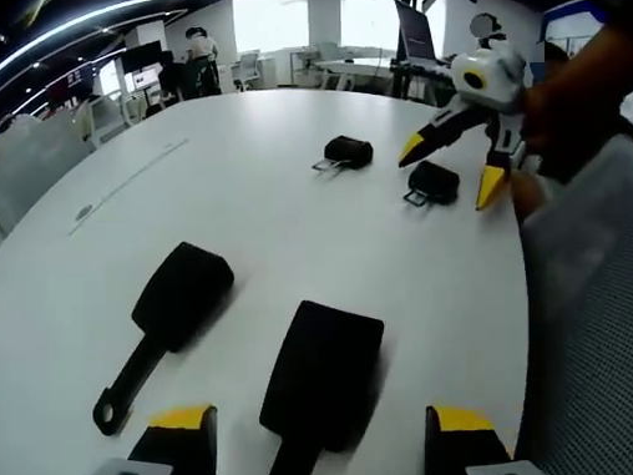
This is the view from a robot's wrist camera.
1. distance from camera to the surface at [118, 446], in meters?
0.09 meters
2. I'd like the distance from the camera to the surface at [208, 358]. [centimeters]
14 centimeters
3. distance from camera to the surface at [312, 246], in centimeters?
21 centimeters
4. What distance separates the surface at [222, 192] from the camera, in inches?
11 inches
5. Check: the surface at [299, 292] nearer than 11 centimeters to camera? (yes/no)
No
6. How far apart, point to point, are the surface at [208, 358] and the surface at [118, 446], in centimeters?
9 centimeters
